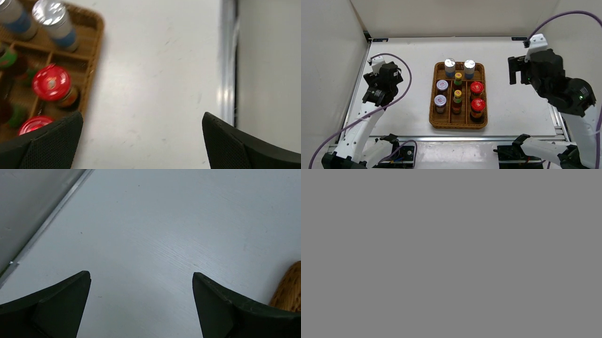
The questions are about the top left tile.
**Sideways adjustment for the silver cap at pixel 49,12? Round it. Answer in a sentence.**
The left/right gap between the gripper fingers and the silver cap at pixel 49,12 measures 18 cm to the left.

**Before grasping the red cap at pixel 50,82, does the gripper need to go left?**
Yes.

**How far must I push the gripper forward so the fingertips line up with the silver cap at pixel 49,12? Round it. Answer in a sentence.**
For the fingertips to be even with the silver cap at pixel 49,12, the arm must advance 27 cm.

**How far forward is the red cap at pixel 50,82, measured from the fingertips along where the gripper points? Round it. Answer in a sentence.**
The fingertips would draw level with the red cap at pixel 50,82 after a forward move of 16 cm.

